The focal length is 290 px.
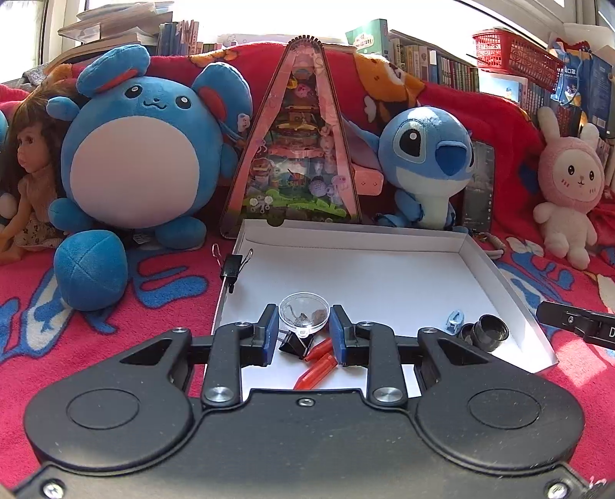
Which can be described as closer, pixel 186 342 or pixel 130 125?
pixel 186 342

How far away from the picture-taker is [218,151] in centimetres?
30.6

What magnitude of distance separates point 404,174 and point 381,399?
320 millimetres

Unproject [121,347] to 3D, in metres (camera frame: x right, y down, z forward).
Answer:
(-0.152, 0.088, 0.189)

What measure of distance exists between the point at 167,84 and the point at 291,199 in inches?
8.00

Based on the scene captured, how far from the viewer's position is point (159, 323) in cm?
21.9

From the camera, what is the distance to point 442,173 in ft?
1.037

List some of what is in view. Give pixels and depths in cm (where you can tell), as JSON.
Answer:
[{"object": "pink rabbit", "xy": [568, 191]}, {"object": "clear round plastic lid", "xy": [303, 313]}, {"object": "doll", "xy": [27, 184]}, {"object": "black binder clip", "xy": [293, 345], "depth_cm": 20.8}, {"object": "white shallow box", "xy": [357, 234], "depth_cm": 34.1}, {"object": "black ring", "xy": [488, 332]}]

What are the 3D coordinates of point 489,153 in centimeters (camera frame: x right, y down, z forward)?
(32.5, -15.7, 41.7)

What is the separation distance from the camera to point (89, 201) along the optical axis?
23.7 centimetres

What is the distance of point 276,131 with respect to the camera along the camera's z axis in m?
0.306

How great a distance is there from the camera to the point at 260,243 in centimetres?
33.6

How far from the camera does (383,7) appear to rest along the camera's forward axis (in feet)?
1.524

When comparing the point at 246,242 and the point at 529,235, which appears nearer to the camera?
the point at 246,242

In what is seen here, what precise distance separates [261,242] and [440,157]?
0.239 meters

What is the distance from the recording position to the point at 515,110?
0.374 m

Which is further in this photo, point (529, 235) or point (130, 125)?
point (529, 235)

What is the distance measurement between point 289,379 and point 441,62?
0.548 m
